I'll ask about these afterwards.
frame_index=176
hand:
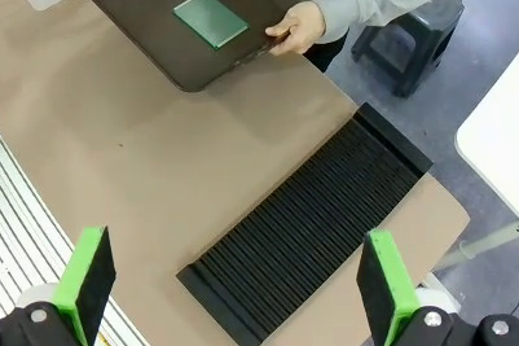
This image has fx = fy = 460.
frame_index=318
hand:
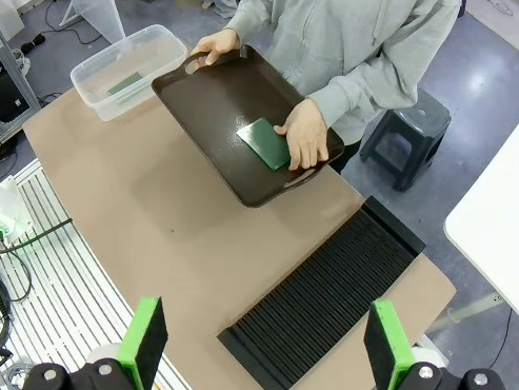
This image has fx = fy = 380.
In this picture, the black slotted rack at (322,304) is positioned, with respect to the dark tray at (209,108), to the right.
